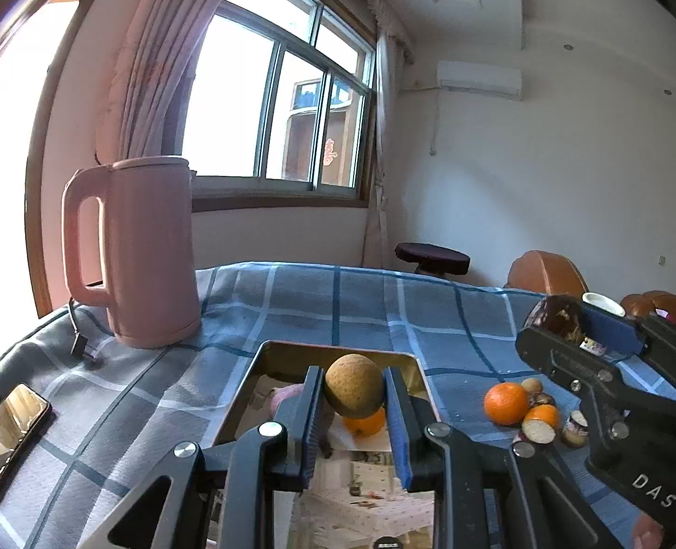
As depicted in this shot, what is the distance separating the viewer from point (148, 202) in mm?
262

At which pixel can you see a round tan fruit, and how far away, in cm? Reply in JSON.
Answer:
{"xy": [354, 385], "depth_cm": 10.0}

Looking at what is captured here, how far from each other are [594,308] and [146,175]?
396mm

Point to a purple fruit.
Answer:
[283,393]

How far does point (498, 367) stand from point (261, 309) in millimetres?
337

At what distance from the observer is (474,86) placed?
192.4 centimetres

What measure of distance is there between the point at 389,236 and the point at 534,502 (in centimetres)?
281.0

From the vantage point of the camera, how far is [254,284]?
42.9 centimetres

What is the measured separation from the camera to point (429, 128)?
2.346 metres

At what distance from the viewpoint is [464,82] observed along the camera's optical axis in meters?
1.943

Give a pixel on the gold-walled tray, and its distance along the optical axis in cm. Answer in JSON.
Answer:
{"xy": [274, 352], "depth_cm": 26.3}

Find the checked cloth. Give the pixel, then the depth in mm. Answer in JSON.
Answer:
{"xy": [371, 301], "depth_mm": 431}

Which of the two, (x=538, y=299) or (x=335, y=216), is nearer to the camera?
(x=538, y=299)

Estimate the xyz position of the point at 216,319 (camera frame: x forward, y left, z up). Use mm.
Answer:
(372, 171, -61)

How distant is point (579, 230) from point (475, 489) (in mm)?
2747

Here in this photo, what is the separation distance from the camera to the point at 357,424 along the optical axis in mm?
197

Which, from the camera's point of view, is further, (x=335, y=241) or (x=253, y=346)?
(x=335, y=241)

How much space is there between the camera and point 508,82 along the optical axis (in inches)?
67.82

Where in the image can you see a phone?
[9,434]

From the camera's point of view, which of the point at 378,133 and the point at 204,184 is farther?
the point at 378,133

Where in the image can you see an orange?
[364,425]

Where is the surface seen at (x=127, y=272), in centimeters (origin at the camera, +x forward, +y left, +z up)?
(26.6, 24.4, 0.9)

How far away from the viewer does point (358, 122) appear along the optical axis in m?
2.197
